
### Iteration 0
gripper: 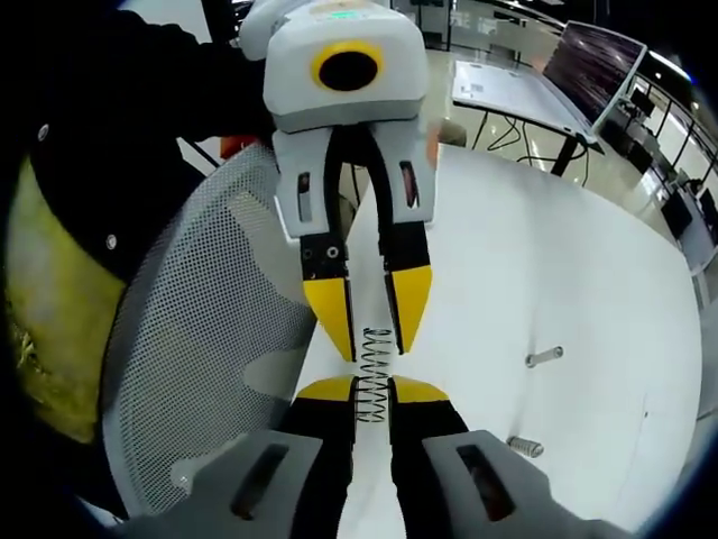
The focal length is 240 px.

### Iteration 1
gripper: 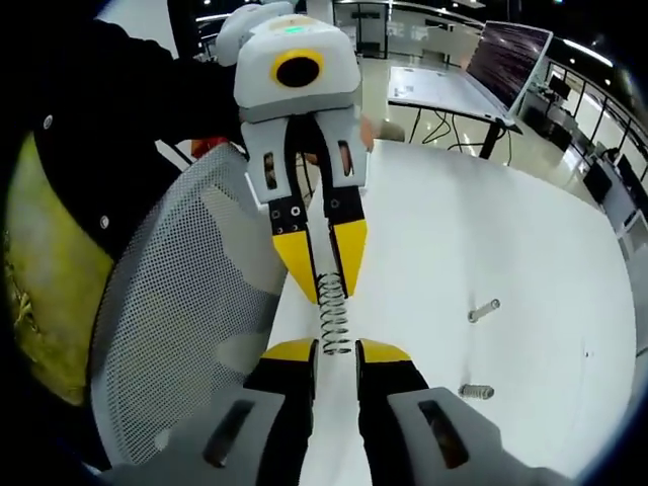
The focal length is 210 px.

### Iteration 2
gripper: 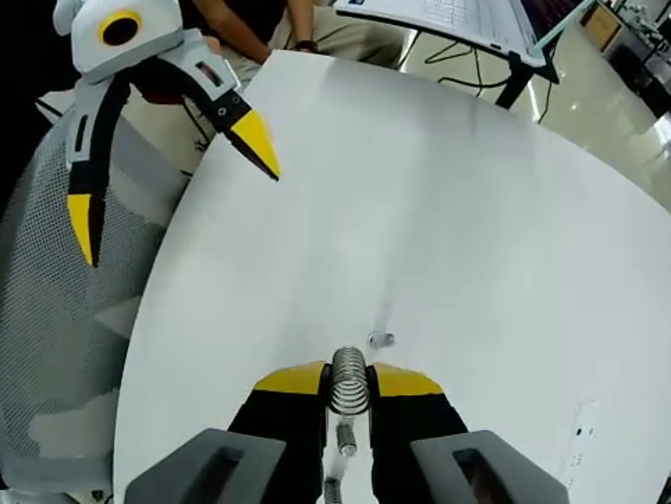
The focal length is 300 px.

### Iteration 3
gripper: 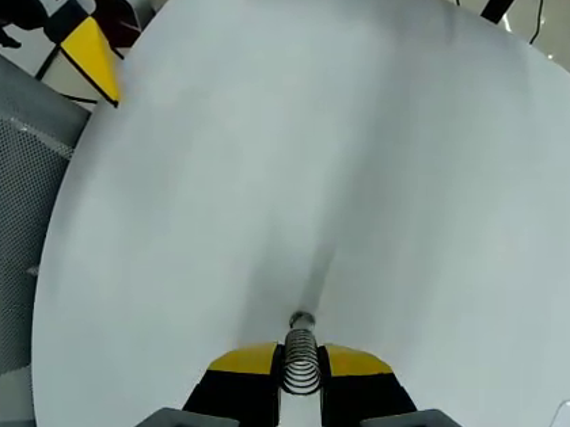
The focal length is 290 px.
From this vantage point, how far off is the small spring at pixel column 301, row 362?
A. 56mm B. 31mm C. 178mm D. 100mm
D
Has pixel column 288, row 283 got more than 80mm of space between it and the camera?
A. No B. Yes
B
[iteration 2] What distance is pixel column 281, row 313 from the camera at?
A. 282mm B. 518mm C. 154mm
A
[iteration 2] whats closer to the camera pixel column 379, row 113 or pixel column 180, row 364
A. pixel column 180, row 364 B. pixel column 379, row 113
A
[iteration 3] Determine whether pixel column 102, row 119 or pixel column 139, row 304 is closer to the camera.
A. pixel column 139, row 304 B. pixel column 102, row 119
A
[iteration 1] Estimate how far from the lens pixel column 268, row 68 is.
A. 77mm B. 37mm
A
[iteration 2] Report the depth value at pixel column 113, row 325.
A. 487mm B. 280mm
B
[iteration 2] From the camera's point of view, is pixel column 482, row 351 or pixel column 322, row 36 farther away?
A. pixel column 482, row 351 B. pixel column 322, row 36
B
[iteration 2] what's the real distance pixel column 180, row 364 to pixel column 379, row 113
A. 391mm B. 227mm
A
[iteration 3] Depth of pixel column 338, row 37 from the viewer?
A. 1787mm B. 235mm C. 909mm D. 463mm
B
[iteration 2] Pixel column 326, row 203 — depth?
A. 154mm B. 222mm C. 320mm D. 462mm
C
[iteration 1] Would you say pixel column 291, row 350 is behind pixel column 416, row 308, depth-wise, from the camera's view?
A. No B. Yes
A
